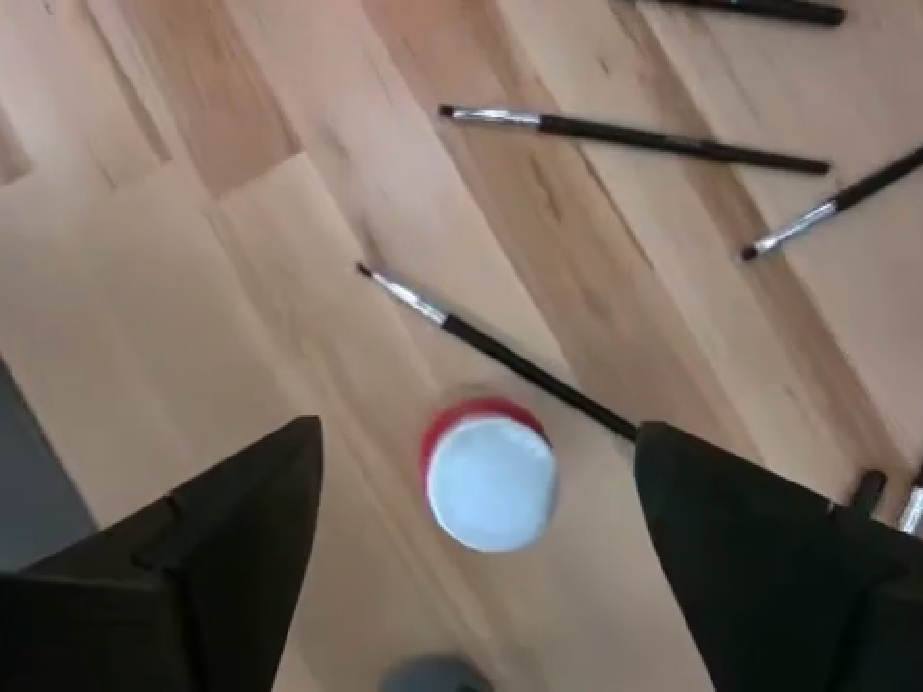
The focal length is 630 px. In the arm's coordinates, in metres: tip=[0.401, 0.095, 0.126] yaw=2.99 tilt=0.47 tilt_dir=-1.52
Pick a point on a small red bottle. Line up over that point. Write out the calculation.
Small red bottle: pixel (487, 473)
Spot straight below the gripper: (485, 454)
Error right in the picture ~ 0.001 m
Error up in the picture ~ -0.004 m
Picture right, in the arm's axes = (cos(yaw), sin(yaw)) = (cos(2.99), sin(2.99)) = (-0.989, 0.151)
Picture up, in the arm's axes = (-sin(yaw), cos(yaw)) = (-0.151, -0.989)
Move = error right * picture right + error up * picture up = 0.001 * (-0.989, 0.151) + (-0.004) * (-0.151, -0.989) = (0.000, 0.004) m
New position = tip + move = (0.401, 0.095) + (0.000, 0.004) = (0.401, 0.099) m
Distance to move = sqrt(0.000**2 + 0.004**2) = 0.004 m
Lined up before moving (within 0.02 m)? 0.004 < 0.02, so yes
